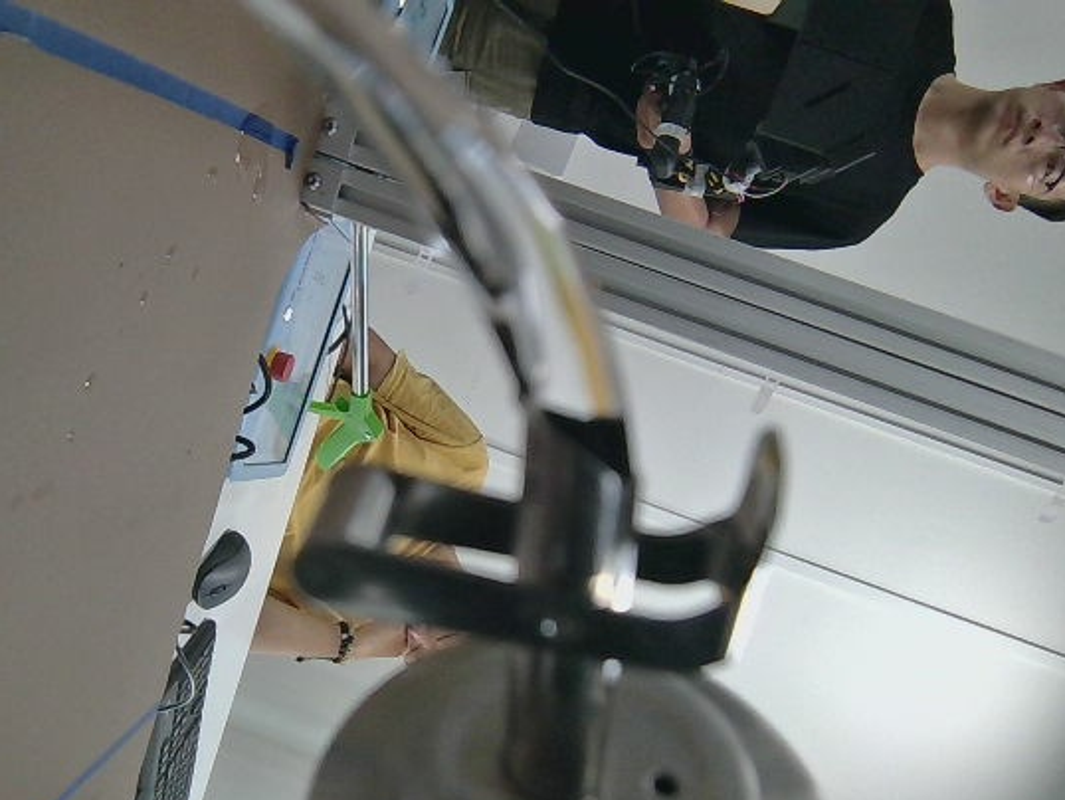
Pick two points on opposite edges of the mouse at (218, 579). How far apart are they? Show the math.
Real span ~ 9.2 cm
Edge pixels: (204, 608), (240, 536)
Span in the image = sqrt((240 - 204)**2 + (608 - 536)**2) = 80 px
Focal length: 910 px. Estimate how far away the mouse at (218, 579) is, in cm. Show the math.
Distance = focal length * real span / span in the image = 910 * 9.2 / 80 = 104.7 cm
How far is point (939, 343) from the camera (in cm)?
50.9
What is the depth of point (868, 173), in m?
1.44
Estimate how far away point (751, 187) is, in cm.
121.3
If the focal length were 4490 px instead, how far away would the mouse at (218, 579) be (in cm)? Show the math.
Distance = focal length * real span / span in the image = 4490 * 9.2 / 80 = 516.4 cm
